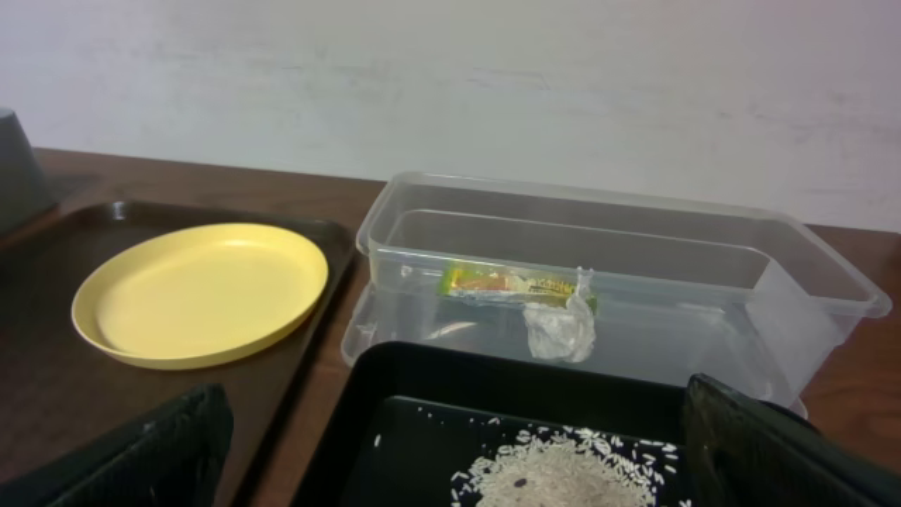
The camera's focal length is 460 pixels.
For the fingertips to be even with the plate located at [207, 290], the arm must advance 0.26 metres.
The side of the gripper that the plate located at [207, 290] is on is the left.
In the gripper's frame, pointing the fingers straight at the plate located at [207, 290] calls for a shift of 0.20 metres to the left and 0.12 metres down.
